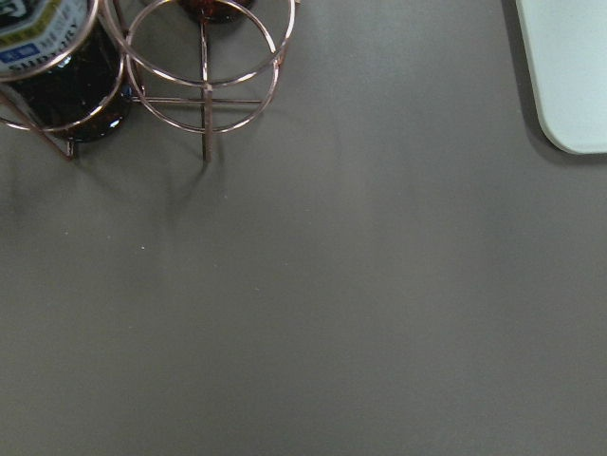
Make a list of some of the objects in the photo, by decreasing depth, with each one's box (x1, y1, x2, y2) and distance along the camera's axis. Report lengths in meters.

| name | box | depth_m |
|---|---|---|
| white plastic tray | [517, 0, 607, 154] | 0.385 |
| dark glass bottle | [0, 0, 130, 142] | 0.216 |

